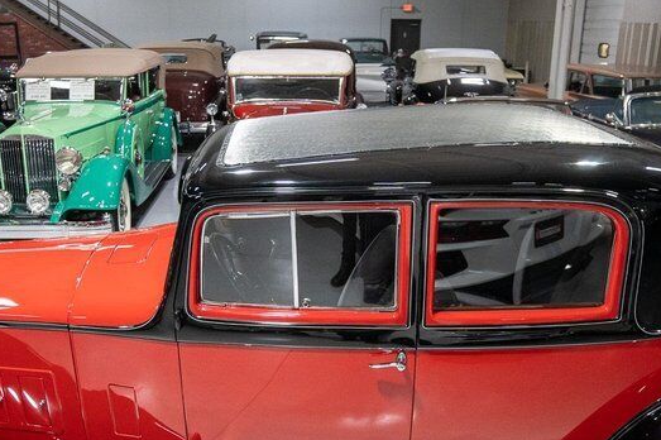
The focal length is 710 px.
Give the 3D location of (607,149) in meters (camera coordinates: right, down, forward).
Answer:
(0.89, -0.21, 2.41)

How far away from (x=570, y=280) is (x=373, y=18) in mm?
21442

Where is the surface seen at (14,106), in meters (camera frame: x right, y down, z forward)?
(-3.74, -1.30, 8.46)

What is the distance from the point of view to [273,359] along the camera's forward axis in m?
2.35

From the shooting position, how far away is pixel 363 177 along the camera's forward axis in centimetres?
225

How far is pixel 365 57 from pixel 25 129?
11.8 meters

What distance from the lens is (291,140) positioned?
8.65 feet

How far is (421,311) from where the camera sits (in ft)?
7.54

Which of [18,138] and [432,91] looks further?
[432,91]

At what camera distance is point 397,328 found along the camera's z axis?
2.30 metres

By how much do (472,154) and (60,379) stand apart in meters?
1.62

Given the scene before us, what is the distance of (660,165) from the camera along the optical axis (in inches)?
93.5

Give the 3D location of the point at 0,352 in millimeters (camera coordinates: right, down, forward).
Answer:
(-1183, 476, 2465)

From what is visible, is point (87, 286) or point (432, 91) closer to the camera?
point (87, 286)

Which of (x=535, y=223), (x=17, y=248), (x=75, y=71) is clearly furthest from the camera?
(x=75, y=71)

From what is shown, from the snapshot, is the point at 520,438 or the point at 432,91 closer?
the point at 520,438

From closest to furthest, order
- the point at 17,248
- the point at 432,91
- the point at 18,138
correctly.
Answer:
1. the point at 17,248
2. the point at 18,138
3. the point at 432,91

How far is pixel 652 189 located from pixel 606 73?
878 cm

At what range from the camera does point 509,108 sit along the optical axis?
313 centimetres

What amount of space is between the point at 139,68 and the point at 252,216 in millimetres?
6907

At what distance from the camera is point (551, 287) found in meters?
2.39

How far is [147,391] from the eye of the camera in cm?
242

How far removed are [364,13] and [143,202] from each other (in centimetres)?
1617
